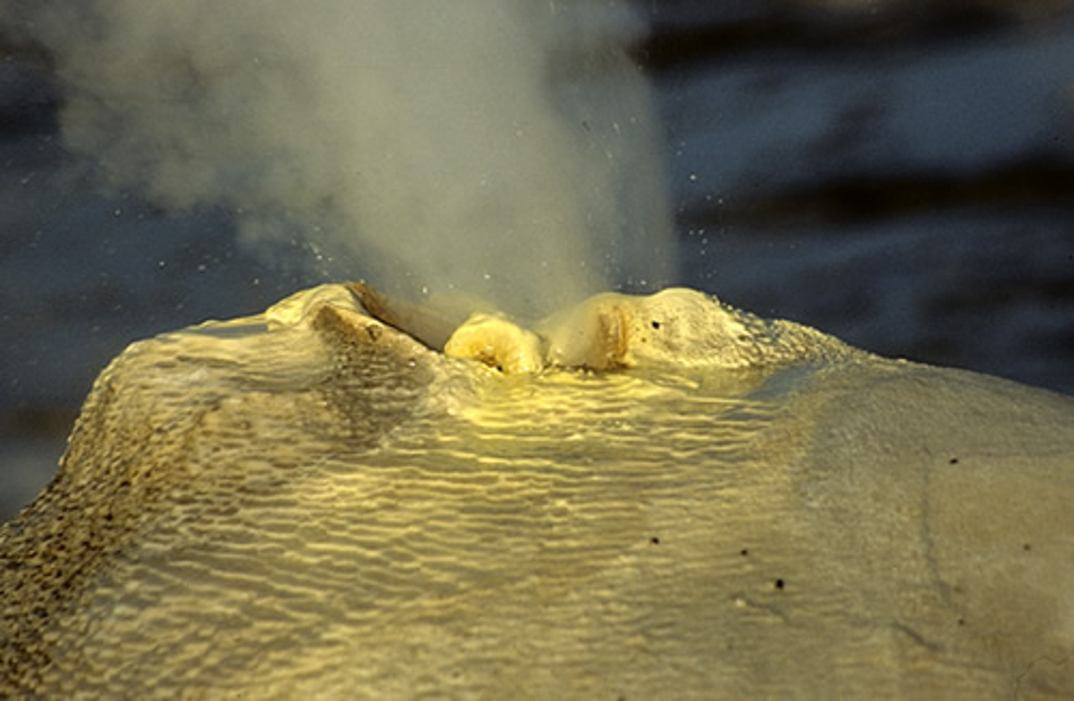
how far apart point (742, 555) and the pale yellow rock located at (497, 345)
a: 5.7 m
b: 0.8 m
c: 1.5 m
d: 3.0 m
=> b
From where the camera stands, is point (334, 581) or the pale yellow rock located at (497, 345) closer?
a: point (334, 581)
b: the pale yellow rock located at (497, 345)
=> a
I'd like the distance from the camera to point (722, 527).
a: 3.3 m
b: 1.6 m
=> a
